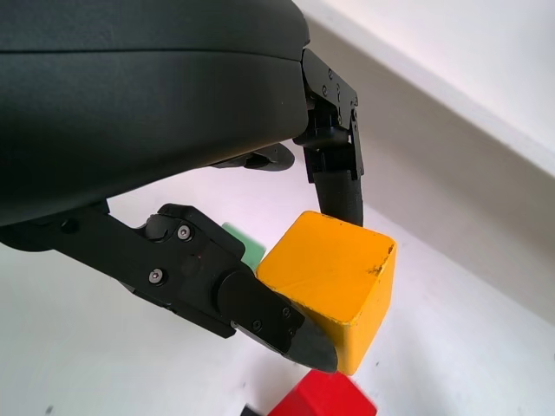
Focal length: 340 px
So is the point at (465, 101) further from the camera than 20 centimetres, would you say?
1) No
2) Yes

2) Yes

I need to know if the point at (354, 30) is closer than 60 centimetres to the camera.
1) No
2) Yes

2) Yes

camera to the point at (225, 391) distance pls
1) 14 centimetres
2) 22 centimetres

2) 22 centimetres

is the point at (394, 39) behind the point at (264, 365) depth-wise
1) Yes
2) No

1) Yes

Is the point at (153, 347) in excess of 18 centimetres from the lens?
1) Yes
2) No

1) Yes

If I'm looking through this camera, how far away is the point at (245, 380)?
1) 98 centimetres
2) 61 centimetres
3) 38 centimetres
4) 24 centimetres

4) 24 centimetres

Straight-line distance, the point at (354, 30) to the point at (394, 39)?
1) 4 centimetres
2) 10 centimetres
3) 6 centimetres

3) 6 centimetres

